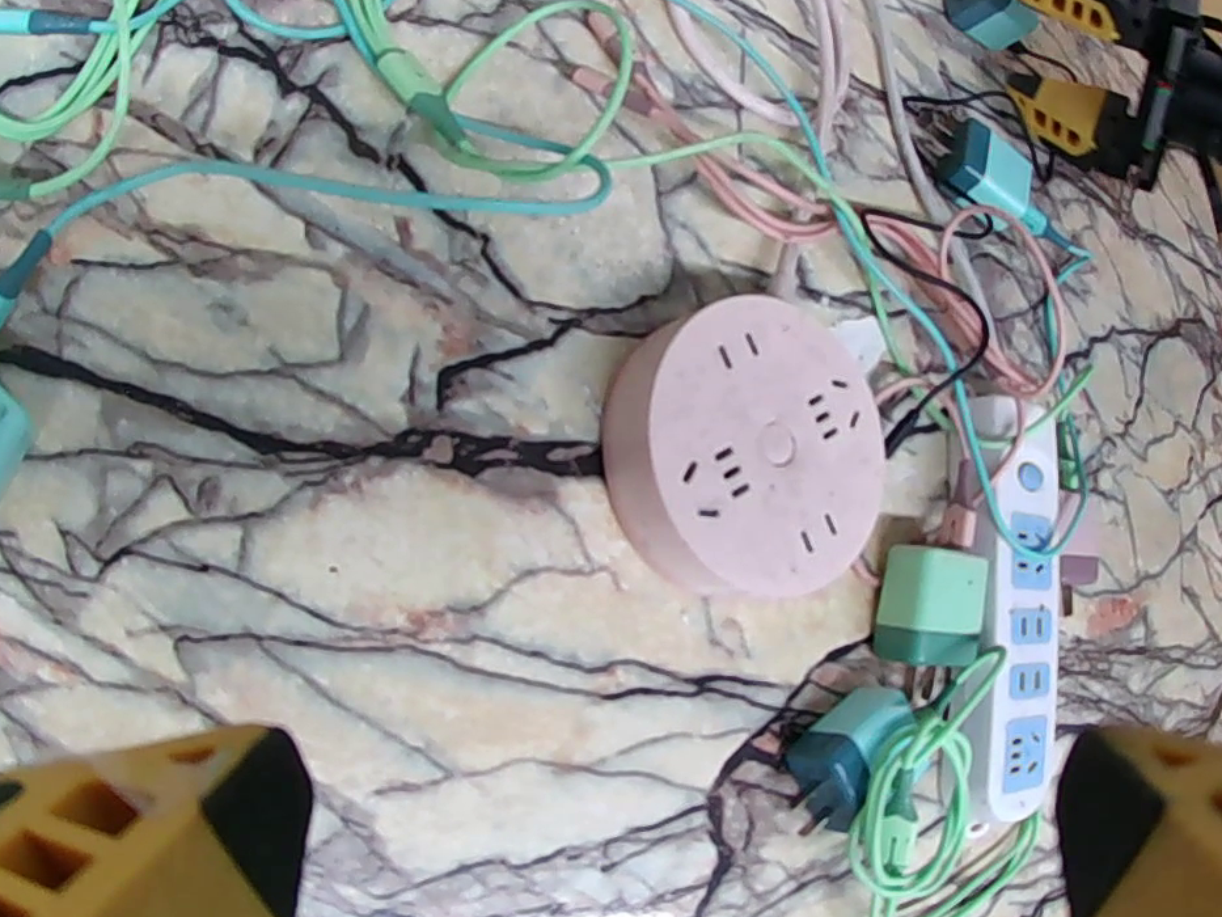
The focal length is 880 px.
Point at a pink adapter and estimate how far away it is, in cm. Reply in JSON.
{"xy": [743, 451], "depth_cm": 27.6}
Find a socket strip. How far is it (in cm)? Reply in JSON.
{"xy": [1010, 730], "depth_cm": 32.0}
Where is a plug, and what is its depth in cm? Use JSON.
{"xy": [831, 763], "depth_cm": 27.2}
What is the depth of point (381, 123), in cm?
25.9
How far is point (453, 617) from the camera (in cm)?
23.7
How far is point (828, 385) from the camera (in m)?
0.30
